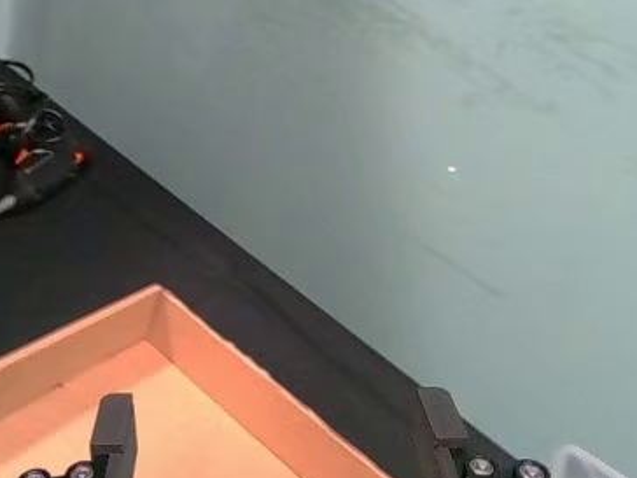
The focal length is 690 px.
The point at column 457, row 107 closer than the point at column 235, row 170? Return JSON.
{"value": true}
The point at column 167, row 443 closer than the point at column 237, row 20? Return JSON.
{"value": true}
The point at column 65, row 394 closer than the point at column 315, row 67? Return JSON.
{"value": true}
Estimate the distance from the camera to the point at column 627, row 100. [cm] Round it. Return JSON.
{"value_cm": 62}
